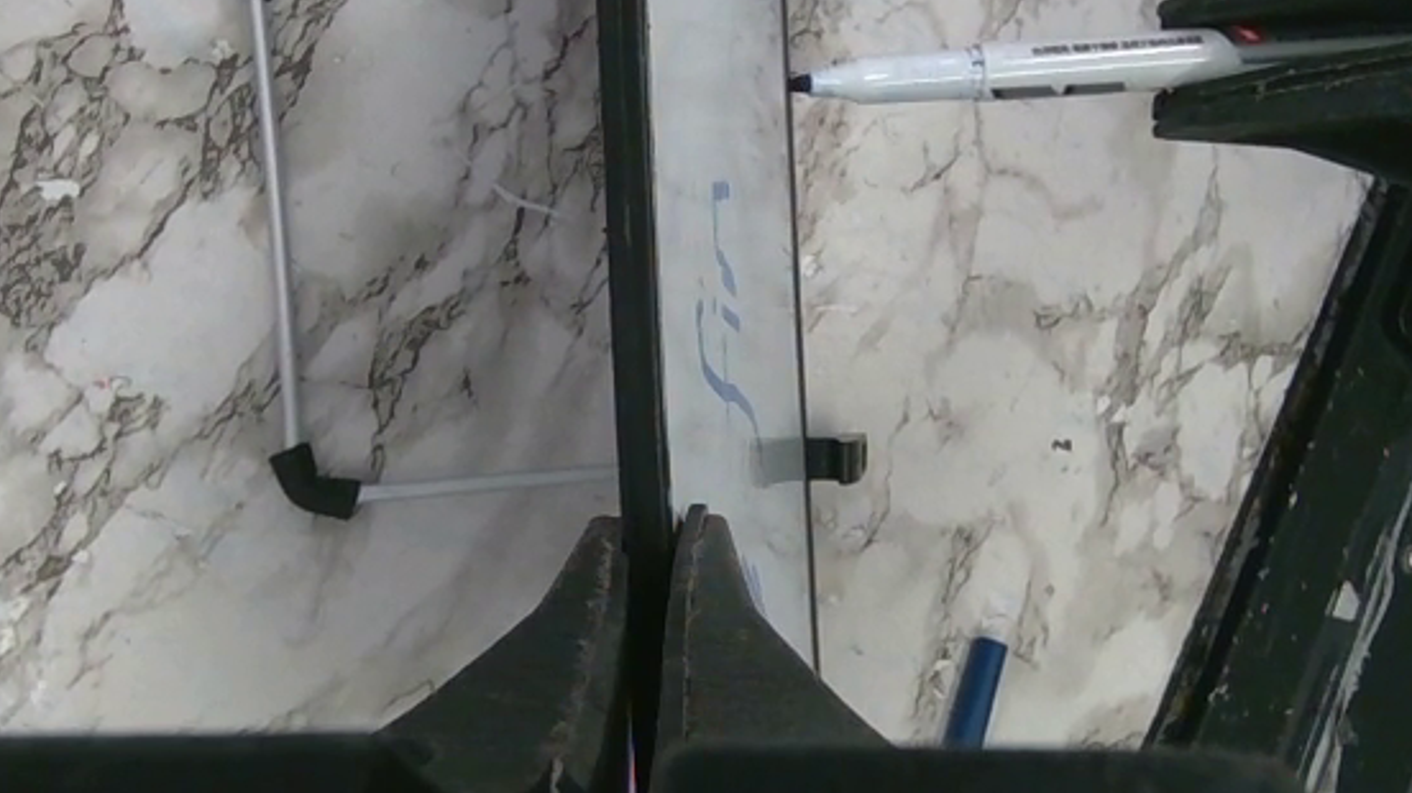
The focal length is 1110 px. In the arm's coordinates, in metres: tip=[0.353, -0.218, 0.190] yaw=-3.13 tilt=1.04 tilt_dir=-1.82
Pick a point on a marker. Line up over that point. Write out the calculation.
Marker: at (1160, 57)
Spot straight below the gripper: (430, 537)
Offset right in the picture ≈ 0.088 m
Offset up in the picture ≈ 0.081 m
Picture right, in the arm's axes = (cos(yaw), sin(yaw)) = (cos(-3.13), sin(-3.13)) = (-1.000, -0.012)
Picture up, in the arm's axes = (-sin(yaw), cos(yaw)) = (0.012, -1.000)
Move = offset right · picture right + offset up · picture up = 0.088 · (-1.000, -0.012) + 0.081 · (0.012, -1.000) = (-0.087, -0.082) m
Goal = tip + move = (0.353, -0.218) + (-0.087, -0.082) = (0.266, -0.300) m
Length of the move = √((-0.087)² + (-0.082)²) = 0.120 m
Already lined up (within 0.02 m)? 0.120 ≥ 0.02, so no
